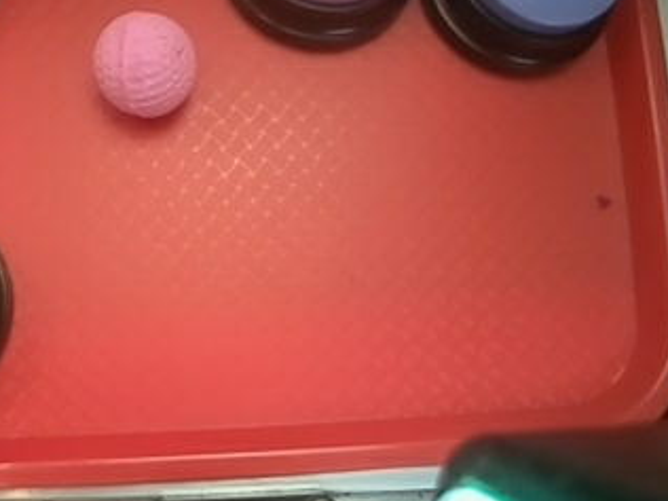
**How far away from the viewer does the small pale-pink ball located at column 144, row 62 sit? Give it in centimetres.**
26.9cm.

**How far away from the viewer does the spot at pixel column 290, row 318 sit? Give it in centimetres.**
29.4cm.

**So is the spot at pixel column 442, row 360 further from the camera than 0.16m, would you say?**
Yes.

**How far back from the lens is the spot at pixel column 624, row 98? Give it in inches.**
13.2in.

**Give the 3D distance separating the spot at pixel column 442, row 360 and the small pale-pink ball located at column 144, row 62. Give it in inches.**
6.8in.

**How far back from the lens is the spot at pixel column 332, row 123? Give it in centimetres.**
30.9cm.

